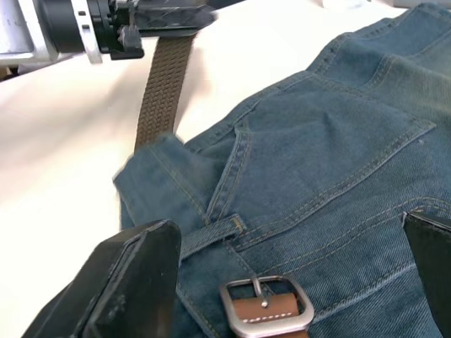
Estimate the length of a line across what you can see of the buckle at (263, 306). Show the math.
True span ≈ 4.2 cm
Endpoints: (226, 313), (308, 300)
Span in pixels = √((308 − 226)² + (313 − 300)²) = 83 px
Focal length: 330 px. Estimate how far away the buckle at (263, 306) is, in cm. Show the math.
Depth = focal length × true span ÷ span in pixels = 330 × 4.2 ÷ 83 = 16.7 cm
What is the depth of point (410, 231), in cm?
9.9
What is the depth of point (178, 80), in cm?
29.8
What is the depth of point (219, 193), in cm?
24.2
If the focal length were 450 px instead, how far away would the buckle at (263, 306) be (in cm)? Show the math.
Depth = focal length × true span ÷ span in pixels = 450 × 4.2 ÷ 83 = 22.8 cm
